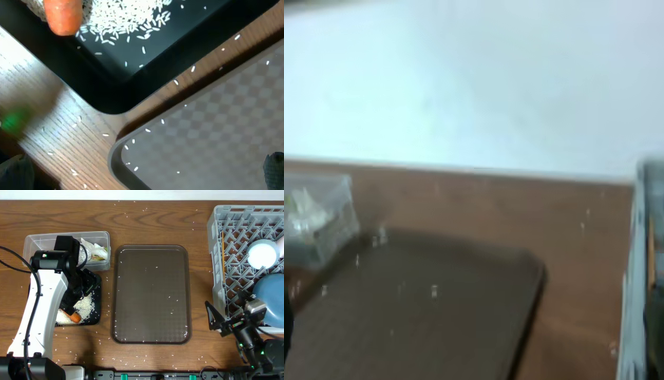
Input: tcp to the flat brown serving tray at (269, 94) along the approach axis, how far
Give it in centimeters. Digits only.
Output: 15.2
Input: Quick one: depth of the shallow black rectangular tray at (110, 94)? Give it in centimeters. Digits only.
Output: 23.4
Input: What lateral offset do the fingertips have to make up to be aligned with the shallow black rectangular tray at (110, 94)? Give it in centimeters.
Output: 3.7 to the left
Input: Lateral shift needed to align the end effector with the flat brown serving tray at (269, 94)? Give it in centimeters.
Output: 12.5 to the right
